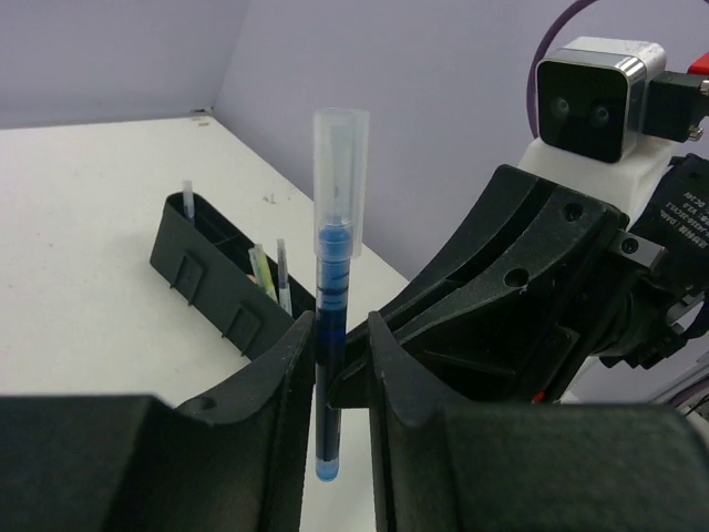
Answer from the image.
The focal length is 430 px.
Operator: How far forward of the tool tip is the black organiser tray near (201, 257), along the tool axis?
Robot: 26.1cm
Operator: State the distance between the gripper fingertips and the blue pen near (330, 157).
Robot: 6.6cm
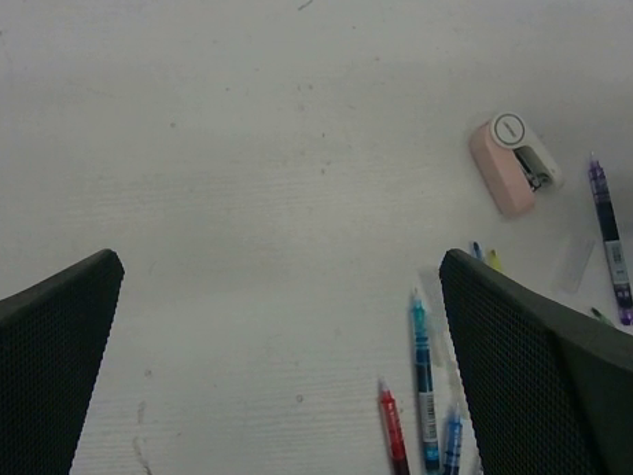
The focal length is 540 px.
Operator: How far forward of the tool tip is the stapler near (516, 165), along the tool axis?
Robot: 16.5cm
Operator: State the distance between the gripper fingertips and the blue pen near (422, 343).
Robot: 21.9cm
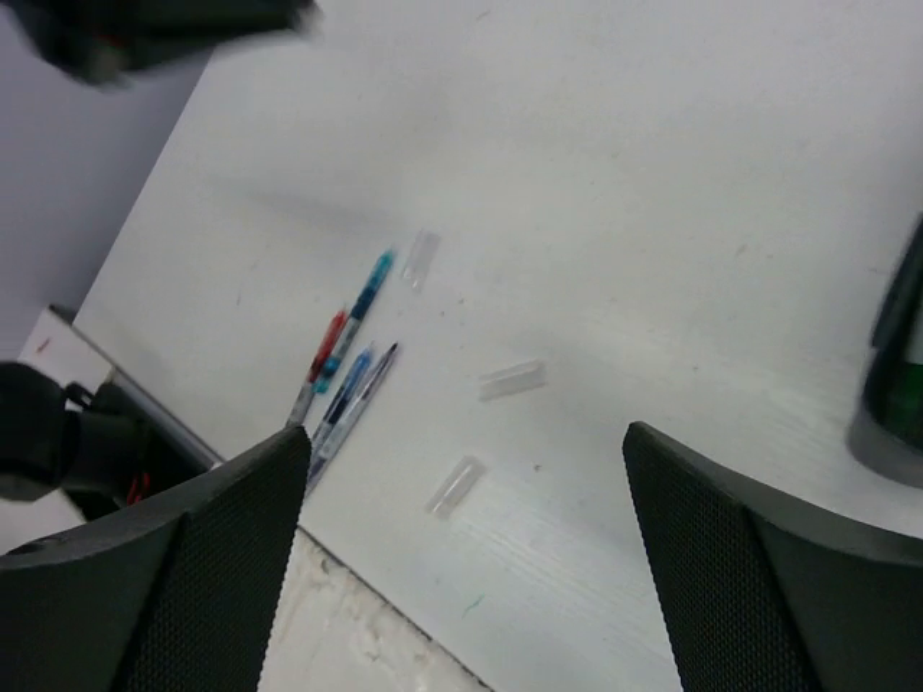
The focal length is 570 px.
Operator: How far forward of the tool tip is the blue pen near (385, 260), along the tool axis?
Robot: 23.8cm
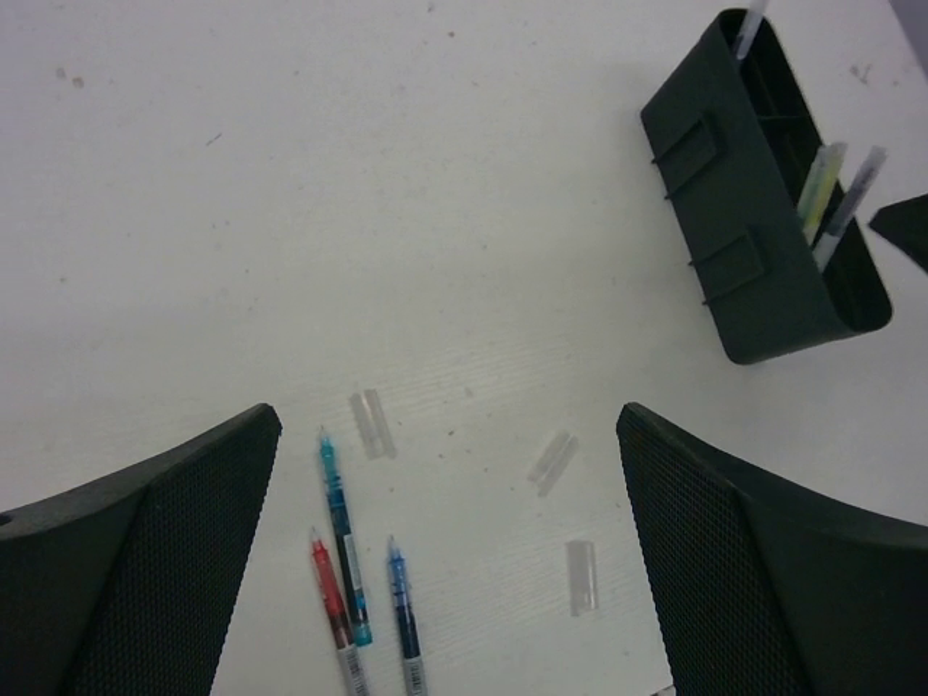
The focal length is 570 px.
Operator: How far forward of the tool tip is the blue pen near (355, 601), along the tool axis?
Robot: 2.4cm
